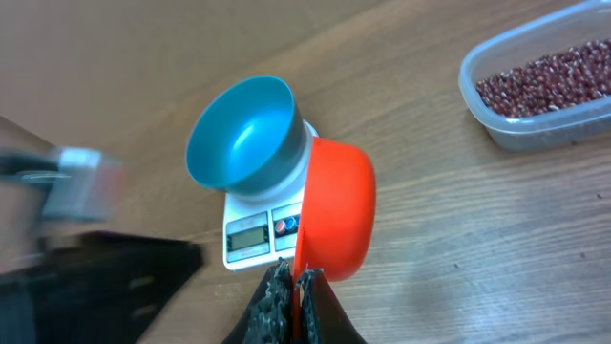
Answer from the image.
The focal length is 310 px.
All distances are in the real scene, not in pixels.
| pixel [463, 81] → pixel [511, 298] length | 204 millimetres. |
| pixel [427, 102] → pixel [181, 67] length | 514 millimetres. |
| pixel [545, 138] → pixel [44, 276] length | 397 millimetres. |
